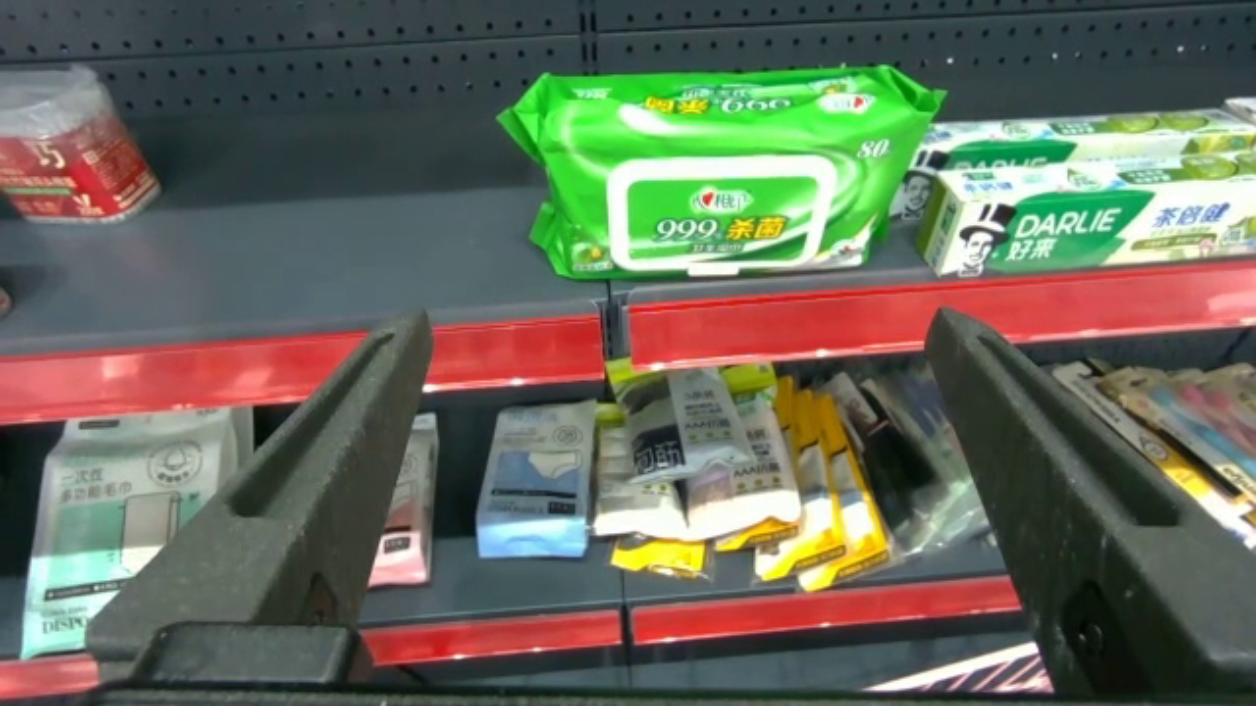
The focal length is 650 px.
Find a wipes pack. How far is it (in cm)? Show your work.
Location: (717, 167)
Opposite edges: (548, 178), (905, 168)
Span in the image = √((905 − 548)² + (178 − 168)²) = 357 px
Physical span ≈ 15.4 cm
Distance = focal length × physical span / span in the image = 650 × 15.4 / 357 = 28.0 cm
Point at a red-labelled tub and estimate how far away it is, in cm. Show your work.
Location: (71, 146)
Opposite edges: (79, 65), (79, 220)
Span in the image = 220 − 65 = 155 px
Physical span ≈ 9.6 cm
Distance = focal length × physical span / span in the image = 650 × 9.6 / 155 = 40.3 cm
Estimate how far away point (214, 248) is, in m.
0.395
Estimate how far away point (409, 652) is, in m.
0.664
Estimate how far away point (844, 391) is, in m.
0.772
